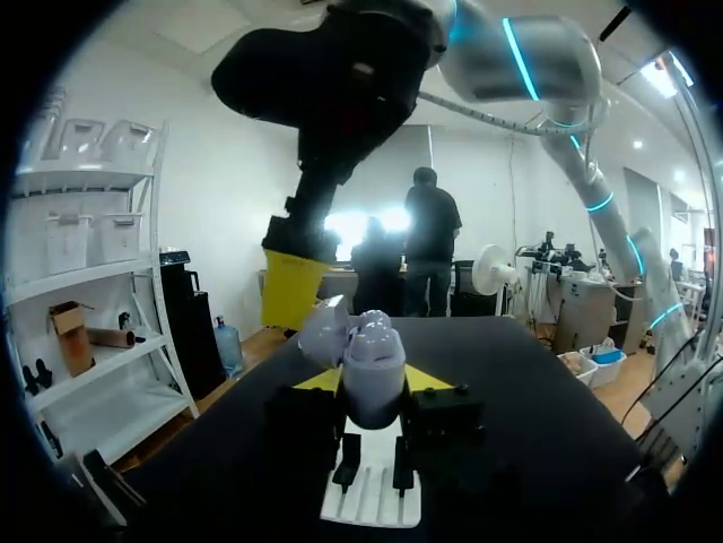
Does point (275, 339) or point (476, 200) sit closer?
point (275, 339)

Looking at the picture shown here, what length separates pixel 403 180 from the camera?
8.903 ft

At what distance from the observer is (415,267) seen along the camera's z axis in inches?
65.98

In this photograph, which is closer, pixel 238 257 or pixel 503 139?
pixel 238 257

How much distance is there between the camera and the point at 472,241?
270.0 cm

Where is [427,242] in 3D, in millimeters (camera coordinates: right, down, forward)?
(388, -240, 1629)

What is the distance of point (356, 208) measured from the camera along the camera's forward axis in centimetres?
286.6

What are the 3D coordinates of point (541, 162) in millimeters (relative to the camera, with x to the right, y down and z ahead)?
(2255, -1523, 2299)

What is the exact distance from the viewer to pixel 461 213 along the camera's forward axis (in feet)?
8.776

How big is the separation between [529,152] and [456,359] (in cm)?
321.7

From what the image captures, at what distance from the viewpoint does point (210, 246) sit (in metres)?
1.768

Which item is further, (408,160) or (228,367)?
(408,160)

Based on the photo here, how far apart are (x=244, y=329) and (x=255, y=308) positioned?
0.932ft

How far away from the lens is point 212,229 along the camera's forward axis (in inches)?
70.10

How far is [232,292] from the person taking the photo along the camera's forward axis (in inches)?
80.75

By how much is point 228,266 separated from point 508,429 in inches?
93.88

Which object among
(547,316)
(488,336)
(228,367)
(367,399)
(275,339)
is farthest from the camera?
(275,339)

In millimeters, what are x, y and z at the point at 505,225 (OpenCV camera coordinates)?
(1667, -640, 2598)

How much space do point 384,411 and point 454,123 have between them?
126.66 inches

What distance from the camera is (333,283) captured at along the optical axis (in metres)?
2.386

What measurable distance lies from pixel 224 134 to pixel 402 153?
207.6 centimetres

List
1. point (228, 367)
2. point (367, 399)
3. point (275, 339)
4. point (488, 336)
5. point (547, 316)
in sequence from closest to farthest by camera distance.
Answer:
point (367, 399)
point (488, 336)
point (228, 367)
point (547, 316)
point (275, 339)

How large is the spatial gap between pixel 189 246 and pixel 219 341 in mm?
823
